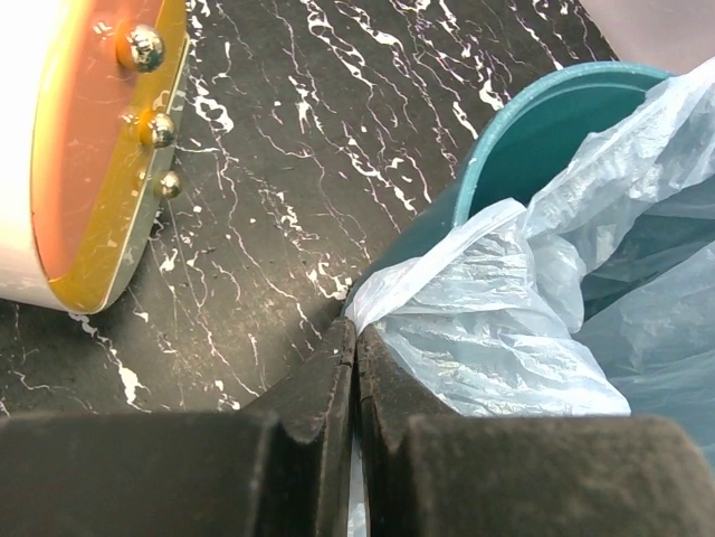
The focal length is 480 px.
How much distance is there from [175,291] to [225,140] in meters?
0.149

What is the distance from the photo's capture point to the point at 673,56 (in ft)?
2.090

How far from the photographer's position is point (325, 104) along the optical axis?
0.496m

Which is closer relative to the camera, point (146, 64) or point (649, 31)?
point (146, 64)

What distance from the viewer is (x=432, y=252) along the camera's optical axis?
14.7 cm

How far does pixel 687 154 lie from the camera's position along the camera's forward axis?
23.5 centimetres

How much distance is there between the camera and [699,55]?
61.1cm

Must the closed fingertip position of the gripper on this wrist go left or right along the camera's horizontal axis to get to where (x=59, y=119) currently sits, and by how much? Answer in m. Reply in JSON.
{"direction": "left", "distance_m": 0.111}

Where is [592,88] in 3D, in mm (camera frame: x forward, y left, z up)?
(234, -115, 88)

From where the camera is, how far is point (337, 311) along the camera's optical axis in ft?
1.462

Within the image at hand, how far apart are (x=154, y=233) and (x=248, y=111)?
150mm

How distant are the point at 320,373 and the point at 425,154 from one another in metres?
0.451

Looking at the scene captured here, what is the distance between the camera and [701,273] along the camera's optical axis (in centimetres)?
25.1

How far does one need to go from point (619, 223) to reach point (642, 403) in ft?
0.322

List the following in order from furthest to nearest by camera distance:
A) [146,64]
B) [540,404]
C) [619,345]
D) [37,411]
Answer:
1. [37,411]
2. [619,345]
3. [146,64]
4. [540,404]

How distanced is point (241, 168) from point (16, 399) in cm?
25.7

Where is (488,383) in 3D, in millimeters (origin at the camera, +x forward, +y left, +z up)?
(148, -40, -35)

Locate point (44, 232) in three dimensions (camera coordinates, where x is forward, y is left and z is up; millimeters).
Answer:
(198, 129, 15)

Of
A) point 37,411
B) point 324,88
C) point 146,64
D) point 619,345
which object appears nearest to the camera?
point 146,64

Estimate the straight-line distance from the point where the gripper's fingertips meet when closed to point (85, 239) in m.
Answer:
0.162

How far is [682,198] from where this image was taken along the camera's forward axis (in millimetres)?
260

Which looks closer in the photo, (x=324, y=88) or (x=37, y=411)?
(x=37, y=411)

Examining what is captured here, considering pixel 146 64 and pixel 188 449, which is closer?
pixel 188 449

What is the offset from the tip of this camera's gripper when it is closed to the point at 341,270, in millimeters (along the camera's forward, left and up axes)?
(307, 14, 17)

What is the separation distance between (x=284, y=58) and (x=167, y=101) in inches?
7.68

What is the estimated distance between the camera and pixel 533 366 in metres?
0.150

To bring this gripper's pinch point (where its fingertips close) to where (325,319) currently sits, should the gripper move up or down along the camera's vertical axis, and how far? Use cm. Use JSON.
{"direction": "down", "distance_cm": 2.7}
